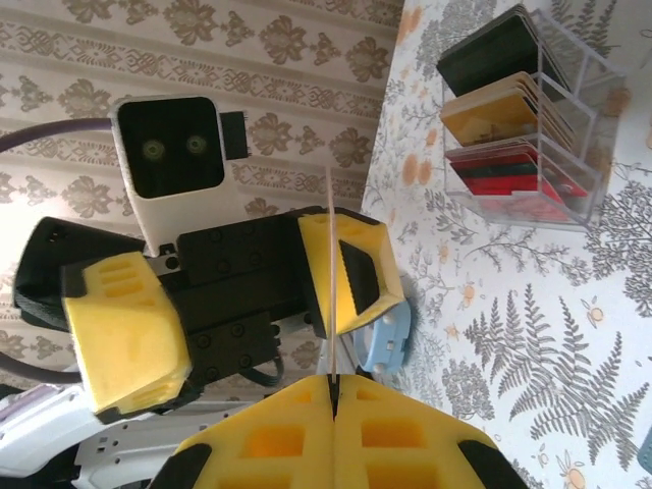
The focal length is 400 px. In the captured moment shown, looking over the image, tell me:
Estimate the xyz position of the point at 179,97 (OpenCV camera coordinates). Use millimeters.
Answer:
(-64, -63, 169)

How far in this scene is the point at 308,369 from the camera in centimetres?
83.1

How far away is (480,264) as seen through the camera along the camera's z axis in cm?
34.4

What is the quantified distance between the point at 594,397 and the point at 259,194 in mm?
551

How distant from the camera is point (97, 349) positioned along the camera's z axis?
0.357 ft

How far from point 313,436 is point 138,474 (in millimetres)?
428

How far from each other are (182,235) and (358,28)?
0.56 m

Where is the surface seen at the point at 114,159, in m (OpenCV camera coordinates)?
(-0.326, -0.129, 0.601)

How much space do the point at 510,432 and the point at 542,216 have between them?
0.525 feet

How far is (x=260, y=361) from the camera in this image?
0.616 ft

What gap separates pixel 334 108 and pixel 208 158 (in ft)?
1.67

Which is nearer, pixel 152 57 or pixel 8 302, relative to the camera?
pixel 152 57

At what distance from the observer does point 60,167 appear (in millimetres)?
588

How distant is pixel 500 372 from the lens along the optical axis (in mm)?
307

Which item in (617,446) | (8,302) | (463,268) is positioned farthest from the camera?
(8,302)

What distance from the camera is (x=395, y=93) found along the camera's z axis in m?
0.56

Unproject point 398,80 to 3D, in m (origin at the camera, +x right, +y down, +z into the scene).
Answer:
(0.096, -0.225, 0.547)

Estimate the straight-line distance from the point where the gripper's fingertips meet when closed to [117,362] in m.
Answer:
0.06

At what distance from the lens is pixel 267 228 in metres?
0.20

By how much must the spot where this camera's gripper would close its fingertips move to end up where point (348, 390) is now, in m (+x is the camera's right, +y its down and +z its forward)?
(0.003, -0.006, -0.012)

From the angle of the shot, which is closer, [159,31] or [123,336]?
[123,336]

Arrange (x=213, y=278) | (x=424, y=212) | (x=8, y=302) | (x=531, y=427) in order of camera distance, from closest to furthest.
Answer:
(x=213, y=278)
(x=531, y=427)
(x=424, y=212)
(x=8, y=302)

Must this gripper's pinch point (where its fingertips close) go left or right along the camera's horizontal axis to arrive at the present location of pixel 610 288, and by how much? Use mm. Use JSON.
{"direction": "right", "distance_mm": 162}

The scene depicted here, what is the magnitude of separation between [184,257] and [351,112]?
543 millimetres

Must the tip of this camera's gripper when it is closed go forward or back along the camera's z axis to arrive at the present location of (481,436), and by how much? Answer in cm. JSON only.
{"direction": "back", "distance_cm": 3.0}

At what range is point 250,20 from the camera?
0.58 metres

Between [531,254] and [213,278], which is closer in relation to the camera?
[213,278]
